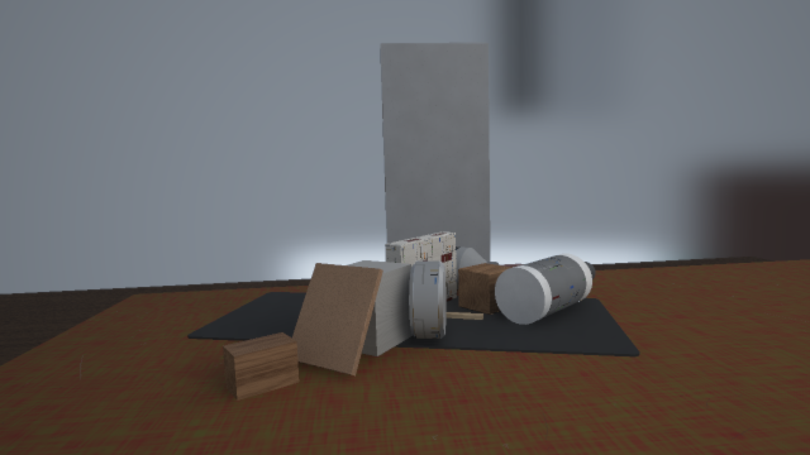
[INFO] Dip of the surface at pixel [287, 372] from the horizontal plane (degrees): 90°
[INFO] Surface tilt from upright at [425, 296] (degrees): 19°
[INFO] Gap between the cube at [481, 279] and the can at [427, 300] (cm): 6.8 centimeters
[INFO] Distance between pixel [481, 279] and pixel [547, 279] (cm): 8.8 centimeters
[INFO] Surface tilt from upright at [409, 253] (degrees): 0°
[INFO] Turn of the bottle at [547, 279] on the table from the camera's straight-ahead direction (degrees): 45°
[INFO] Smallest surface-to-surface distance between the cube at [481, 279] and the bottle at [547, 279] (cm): 0.8 centimeters
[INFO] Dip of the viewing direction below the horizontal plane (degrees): 6°
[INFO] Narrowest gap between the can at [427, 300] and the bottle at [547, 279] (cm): 6.6 centimeters
